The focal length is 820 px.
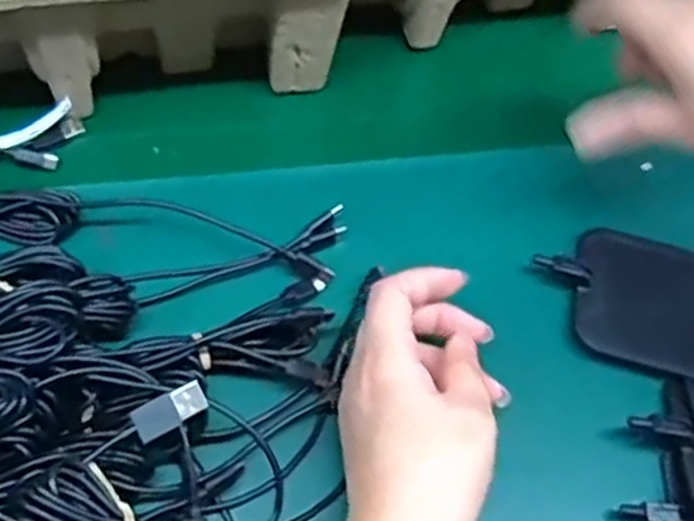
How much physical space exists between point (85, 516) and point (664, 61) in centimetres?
30.7

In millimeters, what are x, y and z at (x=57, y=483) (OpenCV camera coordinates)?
(-109, 83, 302)

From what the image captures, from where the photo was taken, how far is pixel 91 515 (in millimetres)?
304

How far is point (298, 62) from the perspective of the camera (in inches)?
18.16

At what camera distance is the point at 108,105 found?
46.4 centimetres

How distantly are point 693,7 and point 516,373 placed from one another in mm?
189

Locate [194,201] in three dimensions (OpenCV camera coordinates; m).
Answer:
(-0.083, -0.032, 0.434)

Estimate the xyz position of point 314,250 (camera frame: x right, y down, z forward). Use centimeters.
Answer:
(-1.8, -0.6, 42.9)

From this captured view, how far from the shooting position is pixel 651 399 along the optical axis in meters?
0.42

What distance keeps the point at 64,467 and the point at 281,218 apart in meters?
0.18

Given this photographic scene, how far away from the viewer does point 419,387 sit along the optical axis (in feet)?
1.06

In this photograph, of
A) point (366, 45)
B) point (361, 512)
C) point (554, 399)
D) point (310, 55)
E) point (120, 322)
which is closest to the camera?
point (361, 512)

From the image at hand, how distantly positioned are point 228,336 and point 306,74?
0.18 metres

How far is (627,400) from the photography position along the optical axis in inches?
16.47

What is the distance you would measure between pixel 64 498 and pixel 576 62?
17.43 inches

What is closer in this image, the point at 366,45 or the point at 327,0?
the point at 327,0

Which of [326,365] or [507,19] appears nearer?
[326,365]

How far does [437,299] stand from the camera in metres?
0.37

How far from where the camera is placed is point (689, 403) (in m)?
0.40

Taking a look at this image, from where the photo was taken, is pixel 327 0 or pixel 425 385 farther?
pixel 327 0

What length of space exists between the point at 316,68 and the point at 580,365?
217 mm

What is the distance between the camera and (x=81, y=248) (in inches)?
15.90

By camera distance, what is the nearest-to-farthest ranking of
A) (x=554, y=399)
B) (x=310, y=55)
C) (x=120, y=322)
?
(x=120, y=322)
(x=554, y=399)
(x=310, y=55)
